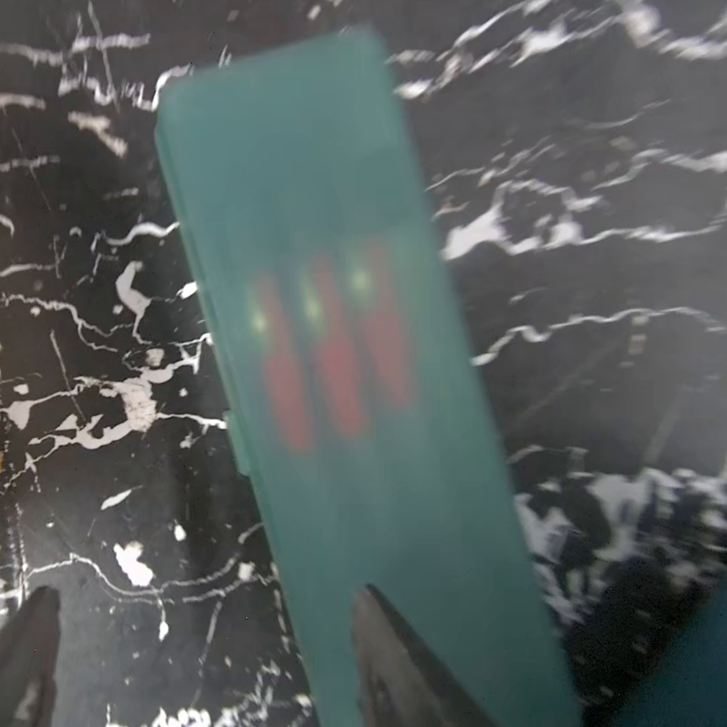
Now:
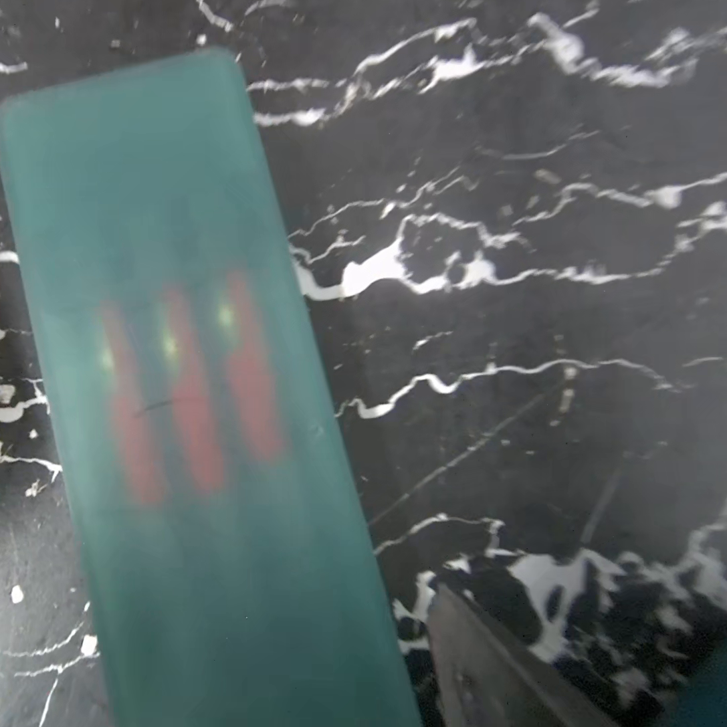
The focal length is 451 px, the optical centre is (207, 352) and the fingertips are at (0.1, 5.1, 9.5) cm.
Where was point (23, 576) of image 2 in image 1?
[184, 517]
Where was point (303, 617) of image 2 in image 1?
[445, 530]
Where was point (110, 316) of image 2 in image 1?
[267, 283]
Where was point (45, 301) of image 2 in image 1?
[215, 269]
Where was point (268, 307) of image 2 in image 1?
[408, 270]
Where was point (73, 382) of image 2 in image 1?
[238, 342]
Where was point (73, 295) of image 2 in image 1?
[237, 263]
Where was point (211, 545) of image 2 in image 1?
[365, 476]
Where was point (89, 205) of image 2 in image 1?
[246, 180]
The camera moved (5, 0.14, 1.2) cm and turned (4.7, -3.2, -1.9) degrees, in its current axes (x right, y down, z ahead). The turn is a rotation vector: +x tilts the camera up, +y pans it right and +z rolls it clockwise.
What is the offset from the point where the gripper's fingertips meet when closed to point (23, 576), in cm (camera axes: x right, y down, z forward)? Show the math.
Same point in image 1: (184, 517)
Lens distortion: small
With the camera's turn undone = (184, 517) rotated by (-4.7, 3.2, 1.9) degrees = (203, 560)
Disparity in x = 203 - 23 = 180 px
Pixels from centre = 203 - 207 = -4 px
Depth = (focal length × move right - pixels from centre × move ahead) / disparity = (451 × 5 - (-4) × 1.2) / 180 = (2255 - (-4.8)) / 180 = 2259.8 / 180 = 12.6 cm
Right of the camera ≈ -5.1 cm
Down from the camera ≈ 5.8 cm
From the fingertips = (right, down, depth) - fingertips = (-5.1, 5.8, 12.6) - (0.1, 5.1, 9.5) = (-5.2, 0.7, 3.1) cm
Between the fingers? no
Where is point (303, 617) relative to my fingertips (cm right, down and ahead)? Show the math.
Same point in image 1: (445, 530)
Lens distortion: small
With the camera's turn undone = (445, 530) rotated by (-4.7, 3.2, 1.9) degrees = (481, 590)
Disparity in x = 481 - 303 = 178 px
Pixels from centre = 481 - 207 = 274 px
Depth = (focal length × move right - pixels from centre × move ahead) / disparity = (451 × 5 - 274 × 1.2) / 178 = (2255 - 328.8) / 178 = 1926.2 / 178 = 10.8 cm
Right of the camera ≈ 2.3 cm
Down from the camera ≈ 5.9 cm
From the fingertips = (right, down, depth) - fingertips = (2.3, 5.9, 10.8) - (0.1, 5.1, 9.5) = (2.2, 0.8, 1.3) cm
Between the fingers? maybe
